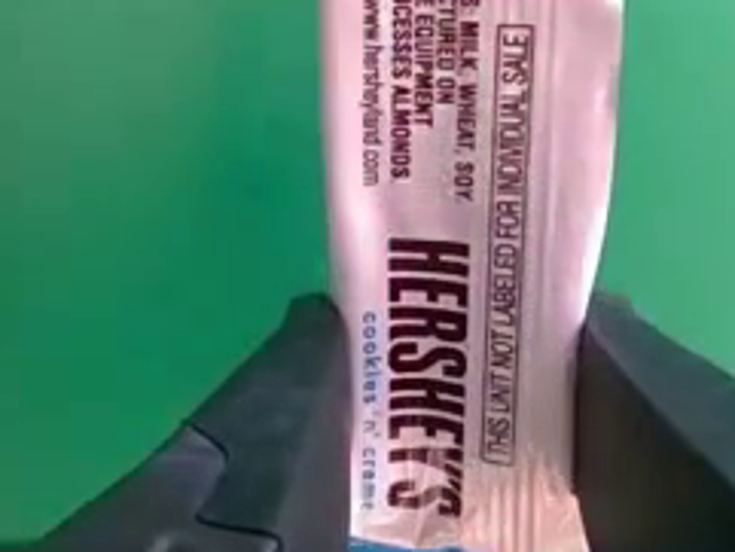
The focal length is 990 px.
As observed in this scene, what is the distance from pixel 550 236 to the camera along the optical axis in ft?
0.326

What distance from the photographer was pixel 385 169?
99 mm

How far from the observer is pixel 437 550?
0.110 metres

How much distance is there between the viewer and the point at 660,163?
0.536 ft

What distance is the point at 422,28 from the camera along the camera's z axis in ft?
0.312

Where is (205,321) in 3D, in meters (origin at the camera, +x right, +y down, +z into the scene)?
(-0.023, 0.006, 0.143)

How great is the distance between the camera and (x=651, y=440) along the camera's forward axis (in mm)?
79

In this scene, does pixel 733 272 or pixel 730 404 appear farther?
pixel 733 272

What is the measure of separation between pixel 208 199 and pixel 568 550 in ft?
0.224

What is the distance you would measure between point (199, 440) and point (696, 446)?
0.117ft

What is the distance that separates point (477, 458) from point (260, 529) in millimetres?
49

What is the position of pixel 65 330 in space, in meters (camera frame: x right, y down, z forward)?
(-0.041, 0.007, 0.137)

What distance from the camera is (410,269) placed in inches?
4.00

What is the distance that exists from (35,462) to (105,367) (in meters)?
0.015

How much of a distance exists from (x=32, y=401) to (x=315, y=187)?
4.9 cm

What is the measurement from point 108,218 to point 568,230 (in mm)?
68

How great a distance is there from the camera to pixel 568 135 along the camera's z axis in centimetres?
9.7

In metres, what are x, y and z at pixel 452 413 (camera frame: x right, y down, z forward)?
(0.009, 0.014, 0.105)

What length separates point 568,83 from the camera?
0.095 meters
